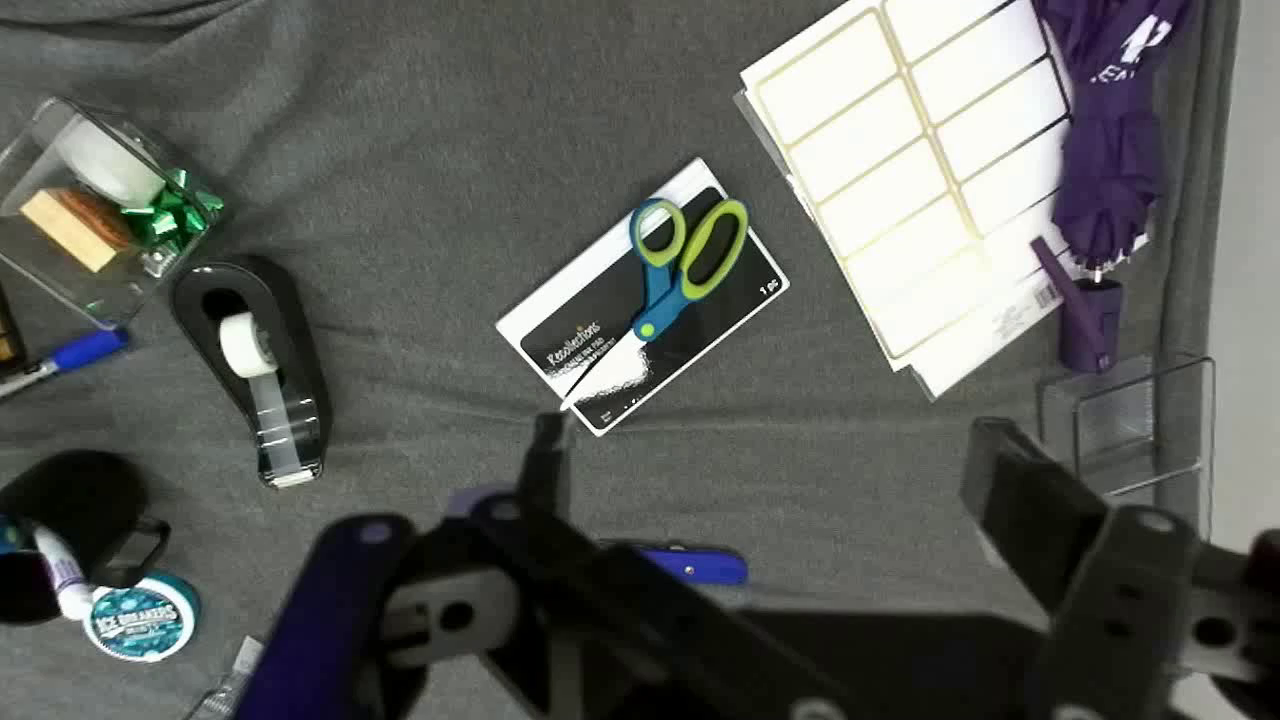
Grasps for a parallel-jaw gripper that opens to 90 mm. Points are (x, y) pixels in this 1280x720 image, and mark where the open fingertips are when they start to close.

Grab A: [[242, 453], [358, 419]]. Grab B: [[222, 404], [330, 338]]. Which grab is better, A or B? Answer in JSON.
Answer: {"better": "B", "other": "off_balance"}

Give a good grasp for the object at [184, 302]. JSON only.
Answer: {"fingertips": [[212, 380], [324, 347]]}

